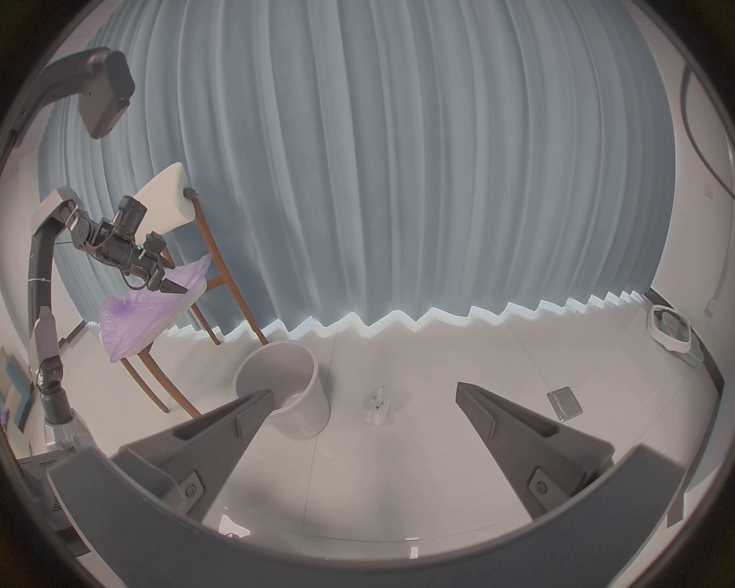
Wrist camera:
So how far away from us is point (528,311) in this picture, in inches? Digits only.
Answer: 35.0
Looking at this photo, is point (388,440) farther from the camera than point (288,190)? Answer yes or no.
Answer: No
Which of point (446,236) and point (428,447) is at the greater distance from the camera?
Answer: point (446,236)
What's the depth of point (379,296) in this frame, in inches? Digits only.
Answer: 34.4
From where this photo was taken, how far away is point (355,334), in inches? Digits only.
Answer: 33.1
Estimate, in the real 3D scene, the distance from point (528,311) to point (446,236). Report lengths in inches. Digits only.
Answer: 26.7
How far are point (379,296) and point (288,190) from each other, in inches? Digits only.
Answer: 22.0
